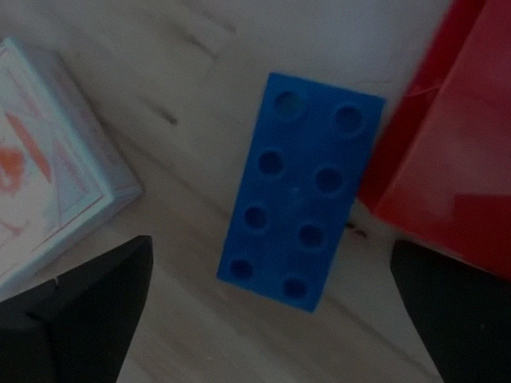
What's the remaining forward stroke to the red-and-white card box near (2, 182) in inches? About 0.9 inches.
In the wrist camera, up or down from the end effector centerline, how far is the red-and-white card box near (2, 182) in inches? Approximately 0.6 inches up.
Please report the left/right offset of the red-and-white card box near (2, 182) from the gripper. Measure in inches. Just about 3.8 inches left.
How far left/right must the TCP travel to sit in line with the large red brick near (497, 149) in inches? Looks like 1.7 inches right.
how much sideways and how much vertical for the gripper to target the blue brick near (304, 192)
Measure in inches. Correction is 0.2 inches right and 0.9 inches up.
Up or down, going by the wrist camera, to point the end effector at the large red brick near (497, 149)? That's a move up.
